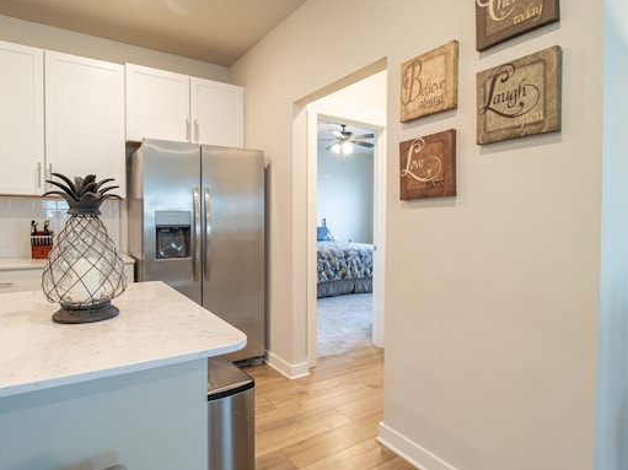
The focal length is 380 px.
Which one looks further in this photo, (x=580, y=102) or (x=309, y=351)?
(x=309, y=351)

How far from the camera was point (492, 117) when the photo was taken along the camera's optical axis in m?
1.57

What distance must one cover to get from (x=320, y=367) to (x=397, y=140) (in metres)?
1.99

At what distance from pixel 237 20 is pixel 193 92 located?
667 mm

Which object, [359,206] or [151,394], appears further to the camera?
[359,206]

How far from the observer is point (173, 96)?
305cm

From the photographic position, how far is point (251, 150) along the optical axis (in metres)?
3.06

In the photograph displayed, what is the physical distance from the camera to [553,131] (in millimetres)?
1410

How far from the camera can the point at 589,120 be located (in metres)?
1.34

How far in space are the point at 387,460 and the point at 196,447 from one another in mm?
1296

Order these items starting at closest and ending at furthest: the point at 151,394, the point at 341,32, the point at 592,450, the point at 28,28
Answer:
the point at 151,394
the point at 592,450
the point at 341,32
the point at 28,28

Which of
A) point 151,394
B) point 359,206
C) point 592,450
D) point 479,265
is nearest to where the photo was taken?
point 151,394

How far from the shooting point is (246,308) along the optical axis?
3.06 metres

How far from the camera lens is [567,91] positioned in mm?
1388

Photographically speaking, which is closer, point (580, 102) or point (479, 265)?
point (580, 102)

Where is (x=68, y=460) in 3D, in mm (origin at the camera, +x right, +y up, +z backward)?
(-590, -542, -869)

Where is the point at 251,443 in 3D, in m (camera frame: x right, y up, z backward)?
(-0.25, -0.82, -1.47)

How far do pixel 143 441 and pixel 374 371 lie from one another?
2.40m

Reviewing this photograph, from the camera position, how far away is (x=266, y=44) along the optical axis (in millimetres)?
3166

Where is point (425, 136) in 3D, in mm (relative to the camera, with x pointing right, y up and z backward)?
(517, 460, -1836)

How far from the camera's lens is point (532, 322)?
1489 mm

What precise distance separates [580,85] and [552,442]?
4.13ft

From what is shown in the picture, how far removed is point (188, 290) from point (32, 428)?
2.00 m
